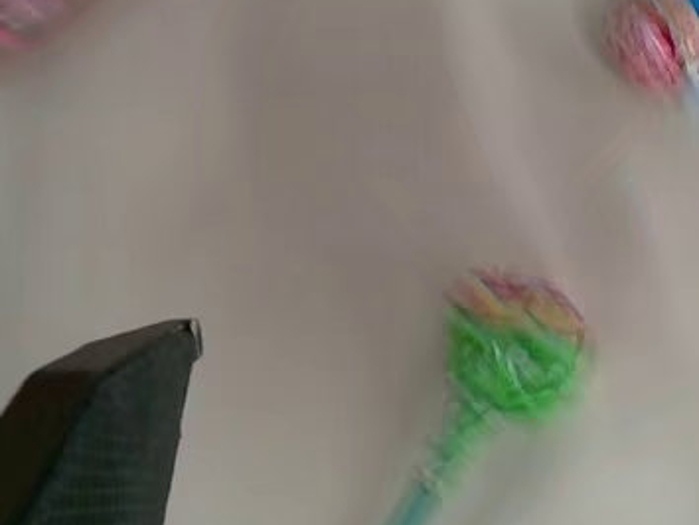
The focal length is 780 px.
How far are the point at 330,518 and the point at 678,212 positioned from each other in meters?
0.092

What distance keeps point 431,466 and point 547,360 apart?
31 mm

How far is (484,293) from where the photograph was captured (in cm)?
15.7

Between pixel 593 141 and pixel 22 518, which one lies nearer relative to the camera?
pixel 22 518

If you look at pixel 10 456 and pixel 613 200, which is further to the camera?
pixel 613 200

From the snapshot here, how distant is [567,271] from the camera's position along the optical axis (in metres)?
0.154

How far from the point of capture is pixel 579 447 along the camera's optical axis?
0.466ft

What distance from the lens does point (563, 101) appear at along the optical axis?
16.6 cm

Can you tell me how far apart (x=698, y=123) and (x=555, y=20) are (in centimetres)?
4.1

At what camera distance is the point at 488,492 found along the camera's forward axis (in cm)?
14.6

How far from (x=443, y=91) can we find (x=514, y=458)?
3.27 inches

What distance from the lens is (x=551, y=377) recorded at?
0.147 metres

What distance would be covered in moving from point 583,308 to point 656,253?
18mm

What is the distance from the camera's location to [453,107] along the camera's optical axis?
175mm

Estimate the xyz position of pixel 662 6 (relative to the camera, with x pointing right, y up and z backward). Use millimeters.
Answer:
(67, 55, -160)

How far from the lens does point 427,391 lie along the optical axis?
0.154 meters

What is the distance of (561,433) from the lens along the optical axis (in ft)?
0.473

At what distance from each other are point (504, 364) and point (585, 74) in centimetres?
6.6

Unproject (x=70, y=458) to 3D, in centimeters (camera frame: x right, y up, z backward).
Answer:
(-2.4, -1.7, -6.9)

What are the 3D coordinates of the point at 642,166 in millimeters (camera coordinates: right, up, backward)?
(60, 20, -155)
